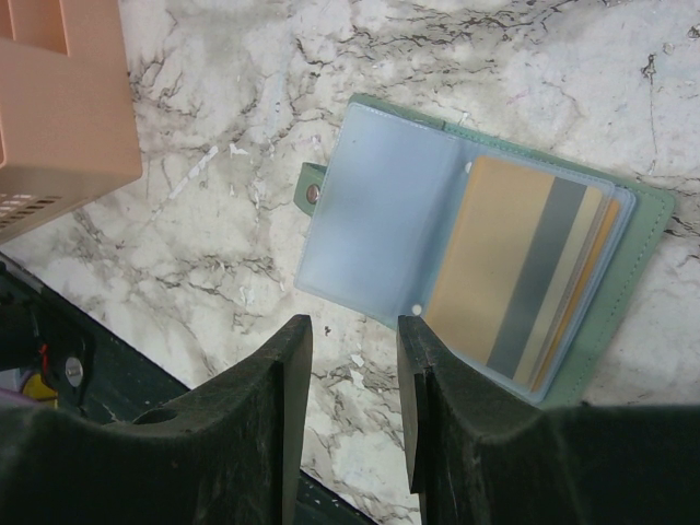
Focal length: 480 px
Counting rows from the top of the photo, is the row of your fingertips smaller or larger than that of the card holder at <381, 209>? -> larger
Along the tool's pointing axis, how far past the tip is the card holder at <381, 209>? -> 8.5 cm
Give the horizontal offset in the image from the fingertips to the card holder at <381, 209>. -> right by 0.9 cm
